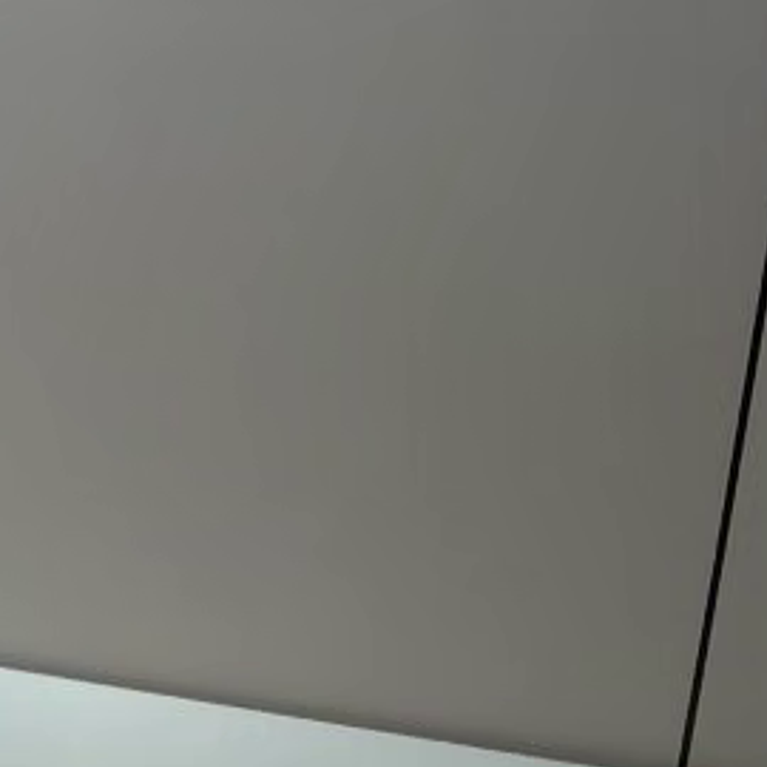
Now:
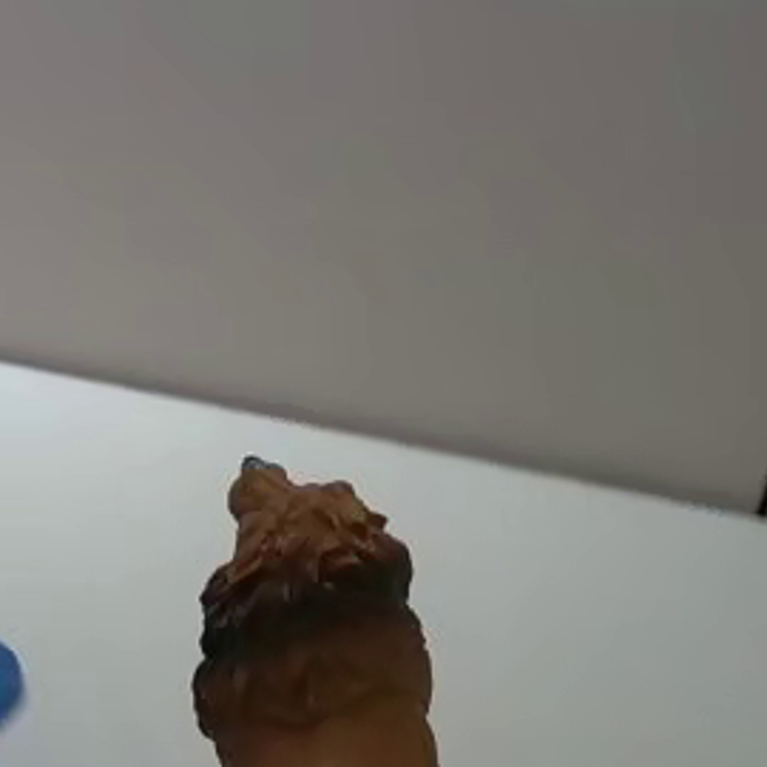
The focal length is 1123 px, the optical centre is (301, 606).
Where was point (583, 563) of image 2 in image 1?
out of view
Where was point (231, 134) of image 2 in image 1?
[243, 502]
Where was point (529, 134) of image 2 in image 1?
[472, 500]
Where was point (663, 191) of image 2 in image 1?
[575, 539]
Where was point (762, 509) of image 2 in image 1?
out of view
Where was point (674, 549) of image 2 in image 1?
out of view
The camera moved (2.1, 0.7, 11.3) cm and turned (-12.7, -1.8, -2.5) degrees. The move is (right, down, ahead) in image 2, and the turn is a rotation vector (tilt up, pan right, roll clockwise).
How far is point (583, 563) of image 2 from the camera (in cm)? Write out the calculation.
Same point in image 1: out of view, so can't triangulate
Depth: about 41.8 cm
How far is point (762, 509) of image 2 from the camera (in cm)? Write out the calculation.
Same point in image 1: out of view, so can't triangulate
Depth: about 46.2 cm
